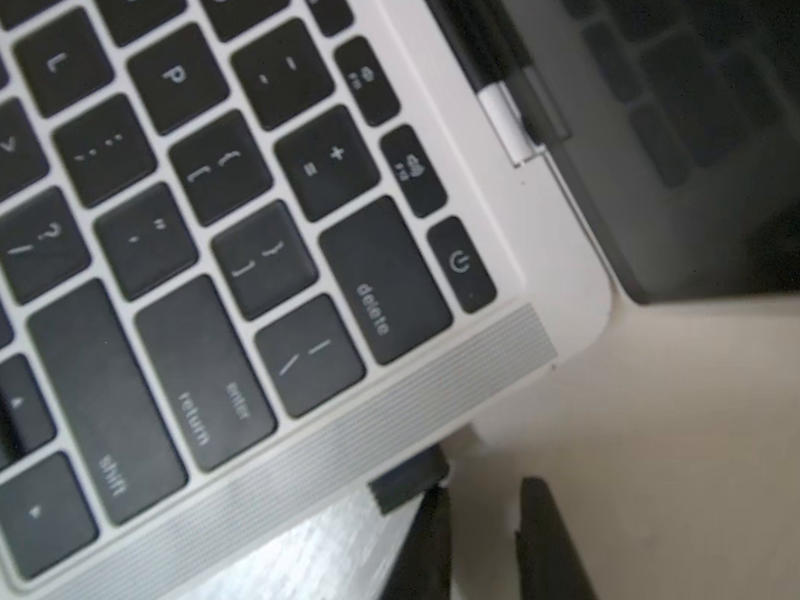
how far sideways is the wireless mouse receiver seen at [409, 477] from the tool tip
In m, please.

0.012 left

